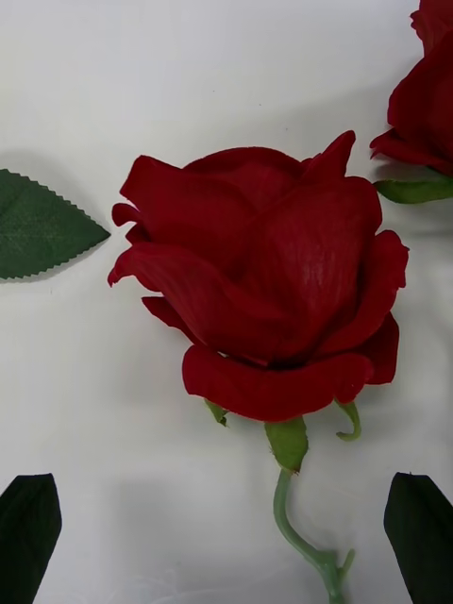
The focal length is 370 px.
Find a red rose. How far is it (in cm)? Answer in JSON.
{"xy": [277, 286], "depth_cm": 8.8}
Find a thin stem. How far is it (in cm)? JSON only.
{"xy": [326, 564], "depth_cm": 13.5}
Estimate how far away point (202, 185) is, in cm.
8.7
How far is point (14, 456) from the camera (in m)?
0.147
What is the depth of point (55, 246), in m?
0.151
